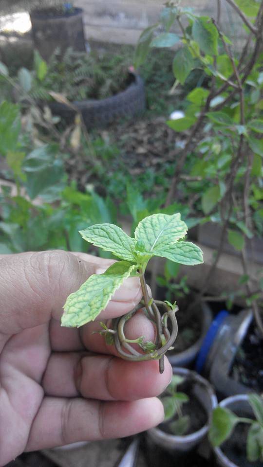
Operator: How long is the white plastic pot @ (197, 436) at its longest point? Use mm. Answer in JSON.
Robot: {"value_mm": 114}
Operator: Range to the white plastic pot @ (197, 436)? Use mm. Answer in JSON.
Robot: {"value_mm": 778}
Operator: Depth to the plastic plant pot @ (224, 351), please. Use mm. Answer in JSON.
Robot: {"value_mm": 847}
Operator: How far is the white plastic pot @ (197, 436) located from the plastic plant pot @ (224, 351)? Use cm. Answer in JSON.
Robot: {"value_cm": 13.6}
